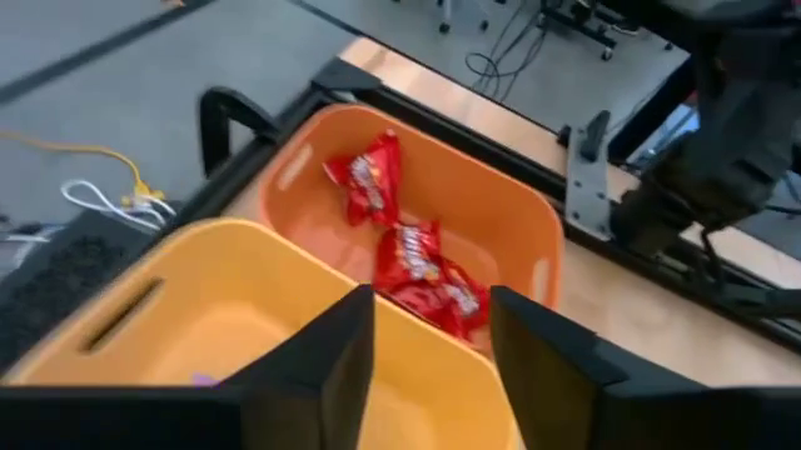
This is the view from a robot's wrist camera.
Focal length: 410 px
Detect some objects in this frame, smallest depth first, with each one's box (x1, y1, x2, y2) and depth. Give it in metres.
yellow plastic bin: [4, 219, 517, 450], 0.256 m
red snack bag: [387, 281, 467, 340], 0.307 m
red snack bag: [373, 221, 441, 294], 0.320 m
red snack bag: [439, 258, 489, 336], 0.323 m
red snack bag: [324, 130, 400, 226], 0.325 m
orange plastic bin: [228, 105, 563, 309], 0.356 m
white cable: [13, 225, 64, 268], 1.066 m
white cable: [60, 180, 164, 230], 1.209 m
yellow cable: [0, 131, 164, 205], 1.271 m

